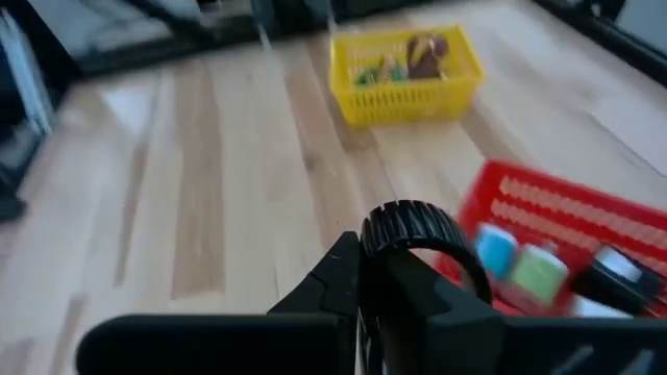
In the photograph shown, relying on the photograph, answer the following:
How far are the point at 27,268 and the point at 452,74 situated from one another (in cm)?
47.9

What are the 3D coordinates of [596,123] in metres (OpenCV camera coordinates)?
(0.273, -0.067, 0.346)

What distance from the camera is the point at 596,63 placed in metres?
0.41

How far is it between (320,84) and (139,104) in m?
0.26

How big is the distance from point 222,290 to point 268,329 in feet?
0.87

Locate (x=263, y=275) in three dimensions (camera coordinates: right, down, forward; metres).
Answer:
(-0.058, 0.073, 0.282)

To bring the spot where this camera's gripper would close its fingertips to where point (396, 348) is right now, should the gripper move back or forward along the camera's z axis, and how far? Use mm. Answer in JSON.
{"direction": "back", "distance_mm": 34}

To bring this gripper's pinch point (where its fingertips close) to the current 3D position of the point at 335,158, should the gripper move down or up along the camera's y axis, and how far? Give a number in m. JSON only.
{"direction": "up", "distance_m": 0.050}

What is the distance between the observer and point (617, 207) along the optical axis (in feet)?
0.75

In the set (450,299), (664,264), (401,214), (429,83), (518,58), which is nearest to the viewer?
(450,299)

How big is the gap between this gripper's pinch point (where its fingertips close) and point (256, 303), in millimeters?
187

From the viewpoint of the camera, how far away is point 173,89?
48.2cm

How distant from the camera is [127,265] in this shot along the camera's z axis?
0.30 metres

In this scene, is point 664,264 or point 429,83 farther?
point 429,83

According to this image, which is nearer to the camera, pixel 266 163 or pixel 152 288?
pixel 152 288

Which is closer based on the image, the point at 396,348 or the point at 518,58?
the point at 396,348

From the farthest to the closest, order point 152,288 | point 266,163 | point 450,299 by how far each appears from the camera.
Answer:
point 266,163 > point 152,288 > point 450,299

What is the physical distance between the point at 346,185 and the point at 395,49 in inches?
7.49

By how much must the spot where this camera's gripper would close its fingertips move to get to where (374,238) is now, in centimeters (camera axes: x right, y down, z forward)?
(0.1, -0.5, -1.6)

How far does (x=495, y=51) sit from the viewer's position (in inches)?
17.64

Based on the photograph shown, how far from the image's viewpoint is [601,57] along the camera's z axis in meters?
0.41

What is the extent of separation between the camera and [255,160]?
0.37 m

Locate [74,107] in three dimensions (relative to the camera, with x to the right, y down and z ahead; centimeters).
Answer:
(-37.1, -11.6, 48.0)

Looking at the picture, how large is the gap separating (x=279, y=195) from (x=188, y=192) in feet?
0.33

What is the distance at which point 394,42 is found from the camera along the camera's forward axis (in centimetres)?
40.1

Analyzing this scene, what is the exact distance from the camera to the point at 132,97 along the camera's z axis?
0.48 m

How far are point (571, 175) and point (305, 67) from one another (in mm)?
348
